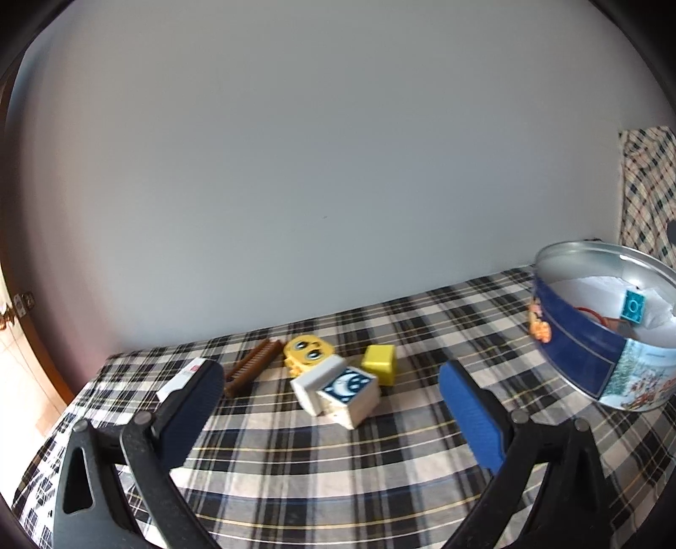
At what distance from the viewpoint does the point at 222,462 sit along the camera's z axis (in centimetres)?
16.8

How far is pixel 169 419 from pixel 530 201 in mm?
520

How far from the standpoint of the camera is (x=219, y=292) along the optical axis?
0.376 meters

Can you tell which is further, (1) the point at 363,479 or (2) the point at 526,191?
(2) the point at 526,191

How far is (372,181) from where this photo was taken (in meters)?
0.329

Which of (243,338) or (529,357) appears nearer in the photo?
(529,357)

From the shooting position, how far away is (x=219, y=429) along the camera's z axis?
0.673 feet

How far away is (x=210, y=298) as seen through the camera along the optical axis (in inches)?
14.89

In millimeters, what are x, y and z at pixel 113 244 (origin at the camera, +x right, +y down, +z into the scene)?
(-399, -81, 345)

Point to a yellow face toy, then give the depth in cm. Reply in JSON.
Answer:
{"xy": [307, 354], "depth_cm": 24.7}

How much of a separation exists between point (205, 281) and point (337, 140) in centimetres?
28.5

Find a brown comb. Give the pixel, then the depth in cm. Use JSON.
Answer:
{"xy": [254, 372], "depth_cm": 27.2}

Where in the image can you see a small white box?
(182, 378)

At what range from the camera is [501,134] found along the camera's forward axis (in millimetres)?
294

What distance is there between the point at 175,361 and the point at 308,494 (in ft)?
1.000

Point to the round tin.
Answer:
[592,363]

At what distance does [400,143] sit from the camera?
30.8cm

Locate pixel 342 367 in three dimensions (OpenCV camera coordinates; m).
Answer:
(0.010, 0.067, 0.215)

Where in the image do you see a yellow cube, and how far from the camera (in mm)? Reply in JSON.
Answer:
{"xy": [379, 364], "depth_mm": 213}

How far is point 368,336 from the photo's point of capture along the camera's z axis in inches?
11.98

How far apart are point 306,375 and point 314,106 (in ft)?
1.086

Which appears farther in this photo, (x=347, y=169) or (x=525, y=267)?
(x=525, y=267)
